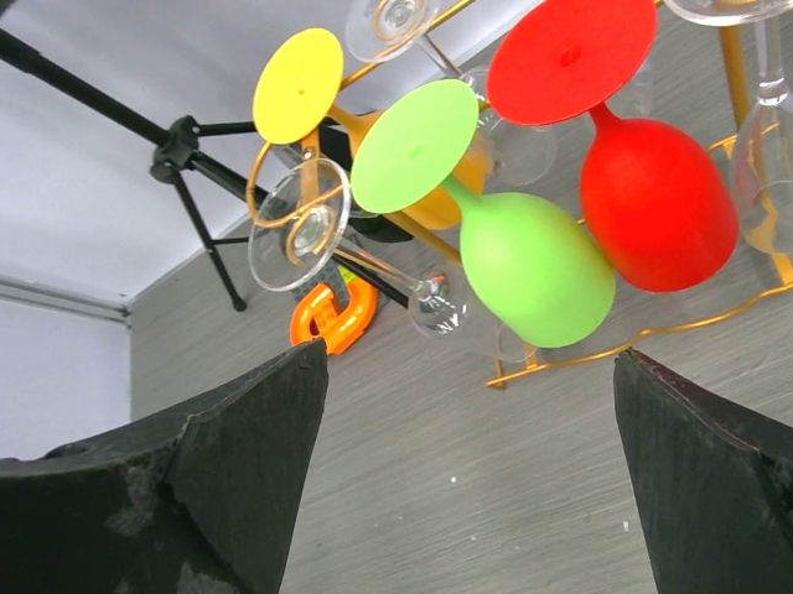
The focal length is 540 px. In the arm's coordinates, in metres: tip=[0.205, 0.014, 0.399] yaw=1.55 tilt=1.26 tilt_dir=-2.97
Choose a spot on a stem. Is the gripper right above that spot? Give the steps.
Stem: at (770, 25)
Spot straight below the gripper: (696, 441)
Offset right in the image ≈ 0.094 m
Offset up in the image ≈ 0.146 m
Image right, in the arm's axes = (cos(yaw), sin(yaw)) = (cos(1.55), sin(1.55)) = (0.021, 1.000)
Image up, in the arm's axes = (-sin(yaw), cos(yaw)) = (-1.000, 0.021)
Move = offset right · image right + offset up · image up = 0.094 · (0.021, 1.000) + 0.146 · (-1.000, 0.021) = (-0.144, 0.097) m
New position = tip + move = (0.205, 0.014) + (-0.144, 0.097) = (0.061, 0.111) m
Distance to move = √((-0.144)² + 0.097²) = 0.174 m
Lined up (within 0.02 m)? 0.174 ≥ 0.02, so no
